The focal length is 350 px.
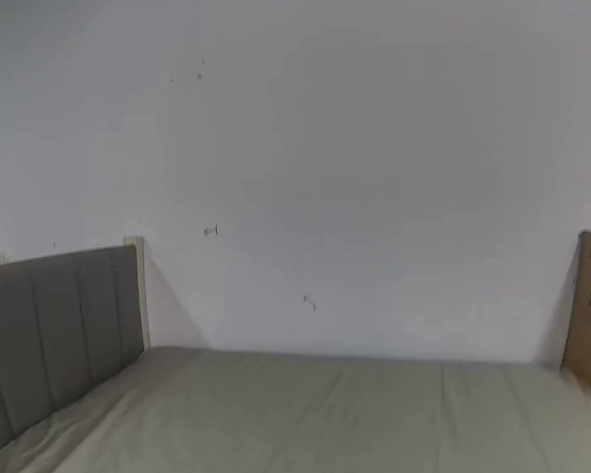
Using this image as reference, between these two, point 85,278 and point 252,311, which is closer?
point 85,278

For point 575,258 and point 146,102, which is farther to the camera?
point 146,102

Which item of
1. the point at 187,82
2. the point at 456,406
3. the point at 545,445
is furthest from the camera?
the point at 187,82

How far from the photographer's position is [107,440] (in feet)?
1.846

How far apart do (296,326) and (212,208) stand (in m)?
0.481

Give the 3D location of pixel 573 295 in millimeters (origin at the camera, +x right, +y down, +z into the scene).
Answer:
(968, 153, 964)

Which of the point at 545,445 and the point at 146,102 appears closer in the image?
the point at 545,445

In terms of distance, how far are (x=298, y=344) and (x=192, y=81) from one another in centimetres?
99.6

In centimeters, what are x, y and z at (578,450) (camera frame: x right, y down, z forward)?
(56.1, 39.9, 44.7)

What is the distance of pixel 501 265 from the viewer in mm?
1016

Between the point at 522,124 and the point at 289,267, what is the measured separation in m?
0.914

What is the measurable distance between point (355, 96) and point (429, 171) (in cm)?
33.8

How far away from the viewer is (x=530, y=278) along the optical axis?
99.6 cm

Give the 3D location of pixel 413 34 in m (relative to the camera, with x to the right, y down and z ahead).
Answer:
(0.352, -0.714, 1.065)

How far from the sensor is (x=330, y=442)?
0.575 metres

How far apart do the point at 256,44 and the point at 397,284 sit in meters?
0.954

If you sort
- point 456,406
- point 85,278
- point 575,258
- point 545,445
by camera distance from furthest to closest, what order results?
point 575,258
point 85,278
point 456,406
point 545,445

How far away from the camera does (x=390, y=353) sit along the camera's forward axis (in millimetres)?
1075

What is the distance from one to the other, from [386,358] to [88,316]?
905 millimetres

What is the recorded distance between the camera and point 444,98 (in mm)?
1048

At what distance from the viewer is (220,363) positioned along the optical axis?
1.014 meters

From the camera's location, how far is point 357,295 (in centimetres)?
109.5

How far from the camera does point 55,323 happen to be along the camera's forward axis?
2.434 ft
